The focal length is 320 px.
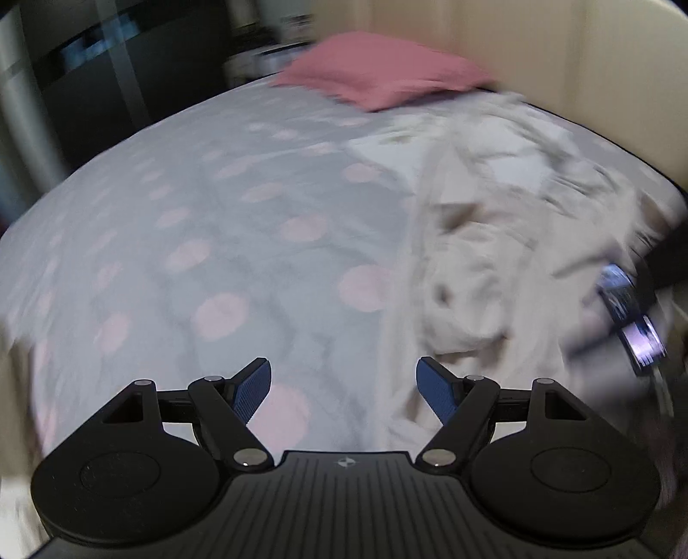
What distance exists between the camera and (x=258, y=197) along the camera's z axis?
532mm

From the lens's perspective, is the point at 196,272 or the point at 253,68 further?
the point at 253,68

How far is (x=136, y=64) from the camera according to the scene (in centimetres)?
141.7

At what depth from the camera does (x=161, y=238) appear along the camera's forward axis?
490 mm

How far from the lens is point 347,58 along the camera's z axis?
0.87m

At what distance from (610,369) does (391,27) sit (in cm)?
137.3

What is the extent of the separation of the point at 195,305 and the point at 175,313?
0.03 m

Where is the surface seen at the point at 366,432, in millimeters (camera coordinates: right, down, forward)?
(17, 125, 255)

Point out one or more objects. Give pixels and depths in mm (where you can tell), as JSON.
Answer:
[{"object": "bed", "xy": [224, 240], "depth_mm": 461}, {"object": "pink pillow", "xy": [383, 81], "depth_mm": 775}, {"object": "phone", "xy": [632, 318]}, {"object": "clothes", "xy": [485, 240], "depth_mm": 382}]

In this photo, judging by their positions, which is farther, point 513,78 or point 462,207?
point 513,78

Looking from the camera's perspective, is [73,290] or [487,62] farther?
[487,62]

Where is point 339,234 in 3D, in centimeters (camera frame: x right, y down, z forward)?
(-0.9, -7.1, 43.6)

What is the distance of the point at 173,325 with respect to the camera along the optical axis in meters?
0.35

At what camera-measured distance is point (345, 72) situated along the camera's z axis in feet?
2.83

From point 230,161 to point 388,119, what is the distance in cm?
40.1

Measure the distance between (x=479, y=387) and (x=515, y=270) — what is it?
312mm

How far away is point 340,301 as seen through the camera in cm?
35.4

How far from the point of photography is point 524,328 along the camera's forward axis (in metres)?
0.30
